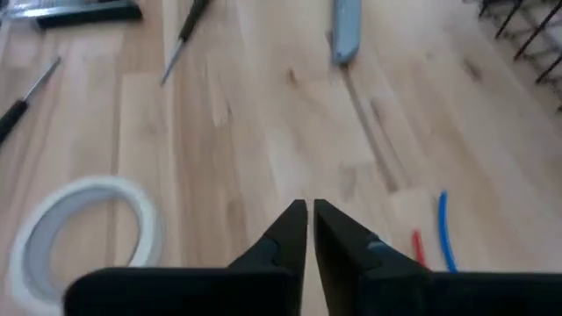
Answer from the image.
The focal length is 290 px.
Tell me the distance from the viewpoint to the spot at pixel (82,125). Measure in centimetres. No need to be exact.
The distance between the lens and the spot at pixel (82,125) is 26cm.
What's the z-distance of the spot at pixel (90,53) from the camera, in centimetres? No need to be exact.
In camera coordinates, the spot at pixel (90,53) has a depth of 31cm.
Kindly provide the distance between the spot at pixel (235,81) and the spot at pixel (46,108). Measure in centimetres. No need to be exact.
The distance from the spot at pixel (235,81) to the spot at pixel (46,108) is 19cm.
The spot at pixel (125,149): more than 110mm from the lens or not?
Yes.
